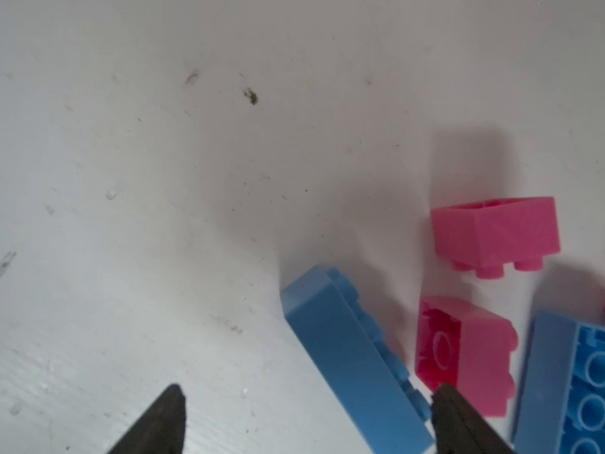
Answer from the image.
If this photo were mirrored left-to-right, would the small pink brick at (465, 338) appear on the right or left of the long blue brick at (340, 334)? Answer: Left
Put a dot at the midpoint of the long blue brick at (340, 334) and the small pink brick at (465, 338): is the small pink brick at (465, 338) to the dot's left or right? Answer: Right
